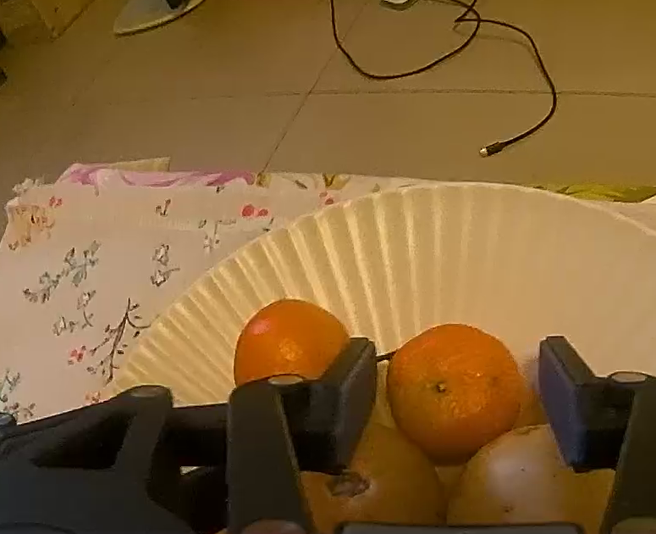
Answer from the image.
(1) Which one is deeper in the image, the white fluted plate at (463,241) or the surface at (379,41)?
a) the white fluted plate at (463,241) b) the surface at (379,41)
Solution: b
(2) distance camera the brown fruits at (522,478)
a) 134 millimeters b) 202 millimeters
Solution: a
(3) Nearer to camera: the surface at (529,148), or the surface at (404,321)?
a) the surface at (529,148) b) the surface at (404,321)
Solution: b
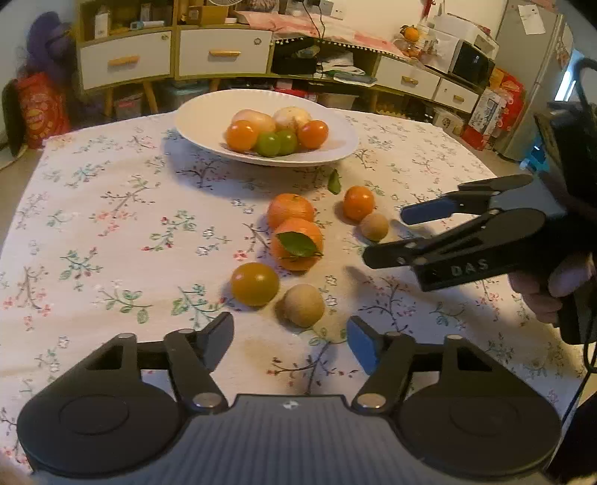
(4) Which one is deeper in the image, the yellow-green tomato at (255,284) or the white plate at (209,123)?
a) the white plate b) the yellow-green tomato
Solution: a
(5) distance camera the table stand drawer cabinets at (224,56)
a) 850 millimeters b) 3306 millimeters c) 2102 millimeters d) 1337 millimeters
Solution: a
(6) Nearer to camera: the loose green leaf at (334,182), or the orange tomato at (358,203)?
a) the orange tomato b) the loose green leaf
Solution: a
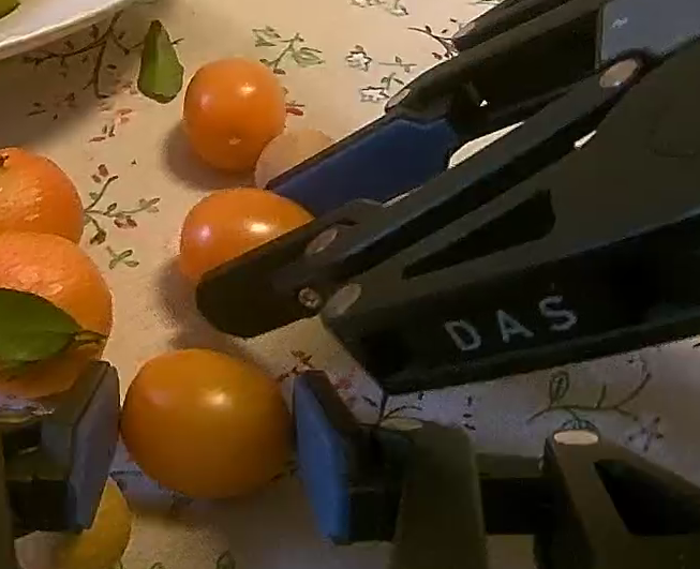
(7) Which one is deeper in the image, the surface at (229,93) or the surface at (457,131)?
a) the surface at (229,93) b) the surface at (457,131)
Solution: a
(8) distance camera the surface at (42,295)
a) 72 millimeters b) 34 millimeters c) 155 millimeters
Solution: c
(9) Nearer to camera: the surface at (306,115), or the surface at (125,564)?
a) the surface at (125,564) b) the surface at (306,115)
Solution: a
